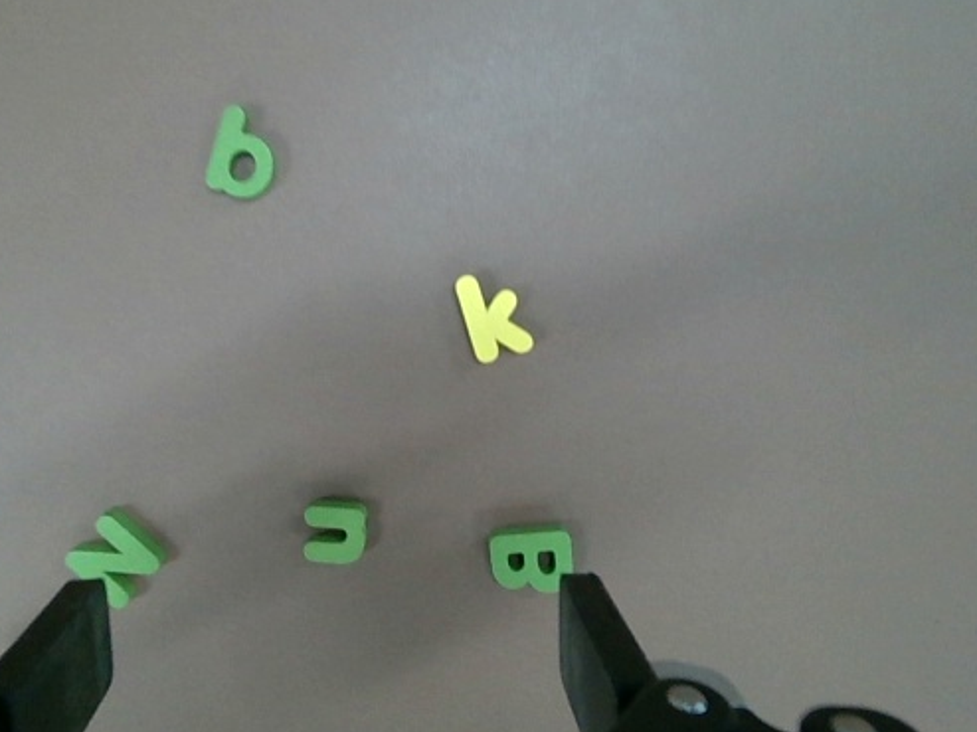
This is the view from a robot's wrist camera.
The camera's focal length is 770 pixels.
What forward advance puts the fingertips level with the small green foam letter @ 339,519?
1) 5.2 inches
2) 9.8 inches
1
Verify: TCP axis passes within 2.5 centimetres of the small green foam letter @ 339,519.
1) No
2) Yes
1
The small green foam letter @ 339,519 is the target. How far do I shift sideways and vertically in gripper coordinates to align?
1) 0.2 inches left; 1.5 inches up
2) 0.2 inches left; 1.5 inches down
2
